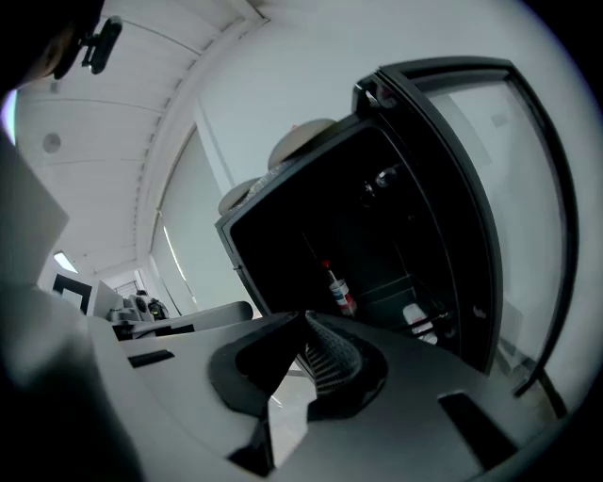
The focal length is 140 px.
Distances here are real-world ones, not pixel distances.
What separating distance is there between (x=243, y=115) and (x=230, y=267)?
104.2 centimetres

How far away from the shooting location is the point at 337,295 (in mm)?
477

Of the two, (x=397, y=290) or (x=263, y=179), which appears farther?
(x=397, y=290)

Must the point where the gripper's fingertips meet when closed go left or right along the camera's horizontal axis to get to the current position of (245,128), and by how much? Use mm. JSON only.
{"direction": "left", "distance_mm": 310}

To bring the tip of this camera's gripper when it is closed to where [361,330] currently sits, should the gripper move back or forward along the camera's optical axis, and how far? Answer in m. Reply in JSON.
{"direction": "back", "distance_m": 0.036}

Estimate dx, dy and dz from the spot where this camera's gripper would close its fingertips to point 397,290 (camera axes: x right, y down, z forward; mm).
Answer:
(347, 124, 338)

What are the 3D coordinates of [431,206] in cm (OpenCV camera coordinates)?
(16.6, -4.5, 14.4)

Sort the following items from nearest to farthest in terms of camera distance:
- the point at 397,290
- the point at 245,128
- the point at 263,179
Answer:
the point at 263,179 < the point at 397,290 < the point at 245,128

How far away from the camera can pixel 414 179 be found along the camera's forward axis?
0.490 feet

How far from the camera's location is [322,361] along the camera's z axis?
0.263 ft

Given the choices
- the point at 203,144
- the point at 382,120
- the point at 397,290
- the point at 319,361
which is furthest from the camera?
the point at 203,144

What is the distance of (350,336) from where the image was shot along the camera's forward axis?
6.7 centimetres

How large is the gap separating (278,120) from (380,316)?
3.182 ft

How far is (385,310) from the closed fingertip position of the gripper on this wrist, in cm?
52.8

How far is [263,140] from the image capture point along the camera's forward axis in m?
0.610

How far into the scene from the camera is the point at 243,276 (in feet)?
0.917

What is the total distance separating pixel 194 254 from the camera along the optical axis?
4.127 feet

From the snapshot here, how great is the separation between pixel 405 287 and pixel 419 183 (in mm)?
431

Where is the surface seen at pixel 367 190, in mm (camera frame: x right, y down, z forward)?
(110, -86, 221)

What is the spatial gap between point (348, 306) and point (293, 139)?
0.511 meters

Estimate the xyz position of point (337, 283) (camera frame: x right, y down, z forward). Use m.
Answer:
(0.123, 0.148, 0.479)

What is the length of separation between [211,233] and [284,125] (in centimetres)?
95.3

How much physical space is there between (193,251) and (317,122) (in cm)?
160.1

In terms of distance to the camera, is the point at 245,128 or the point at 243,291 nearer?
the point at 245,128

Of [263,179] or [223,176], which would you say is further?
[223,176]

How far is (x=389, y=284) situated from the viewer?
0.452 metres

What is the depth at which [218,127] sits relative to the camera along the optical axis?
2.369 feet
